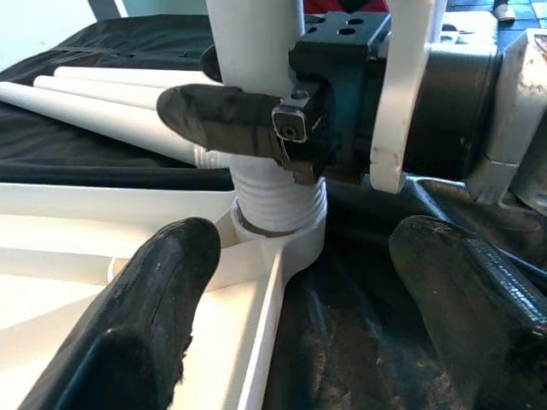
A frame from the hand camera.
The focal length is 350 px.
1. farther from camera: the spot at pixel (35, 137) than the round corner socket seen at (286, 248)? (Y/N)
Y.
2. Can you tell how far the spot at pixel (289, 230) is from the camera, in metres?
0.182
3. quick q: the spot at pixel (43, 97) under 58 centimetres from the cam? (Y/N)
Y.
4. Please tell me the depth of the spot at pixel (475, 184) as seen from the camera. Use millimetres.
109
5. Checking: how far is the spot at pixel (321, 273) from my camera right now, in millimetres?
200
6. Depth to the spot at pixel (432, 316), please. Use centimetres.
8.3
